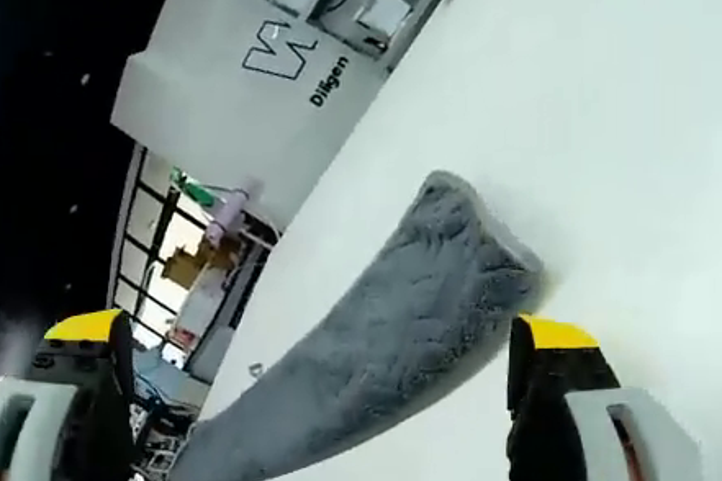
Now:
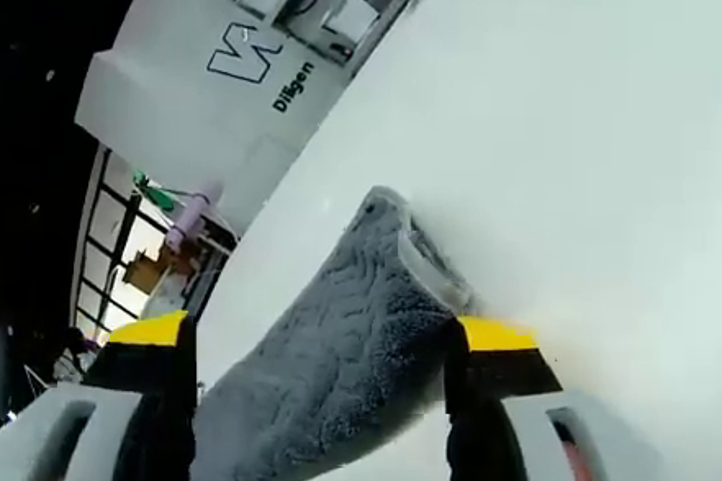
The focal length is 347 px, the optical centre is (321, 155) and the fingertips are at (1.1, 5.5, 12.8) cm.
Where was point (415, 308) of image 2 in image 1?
[502, 267]
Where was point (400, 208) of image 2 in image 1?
[461, 188]
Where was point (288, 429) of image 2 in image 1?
[368, 386]
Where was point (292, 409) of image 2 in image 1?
[368, 369]
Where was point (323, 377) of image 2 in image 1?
[399, 337]
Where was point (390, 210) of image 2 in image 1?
[450, 190]
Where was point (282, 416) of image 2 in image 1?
[357, 376]
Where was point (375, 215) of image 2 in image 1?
[435, 195]
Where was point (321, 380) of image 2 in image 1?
[397, 340]
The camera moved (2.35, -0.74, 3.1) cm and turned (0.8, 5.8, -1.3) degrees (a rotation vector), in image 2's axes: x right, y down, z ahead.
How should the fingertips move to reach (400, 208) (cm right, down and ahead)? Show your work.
Same point in image 1: (461, 188)
Lens distortion: too large to triangulate
Depth: about 18.9 cm
Right of the camera = (x - centre x) * depth / focal length = (400 - 321) * 18.9 / 347 = 4.3 cm
Down from the camera = (y - centre y) * depth / focal length = (208 - 155) * 18.9 / 347 = 2.9 cm
From the fingertips = (right, down, depth) - fingertips = (4.3, 2.9, 18.9) - (1.1, 5.5, 12.8) = (3.2, -2.6, 6.1) cm
Would closing now pinch that exact spot? no
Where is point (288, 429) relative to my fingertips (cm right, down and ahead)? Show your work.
Same point in image 1: (368, 386)
Lens distortion: too large to triangulate
Depth: about 14.6 cm
Right of the camera: about -1.8 cm
Down from the camera: about 15.1 cm
From the fingertips = (right, down, depth) - fingertips = (-1.8, 15.1, 14.6) - (1.1, 5.5, 12.8) = (-2.9, 9.6, 1.8) cm
Would closing now pinch that exact spot? no
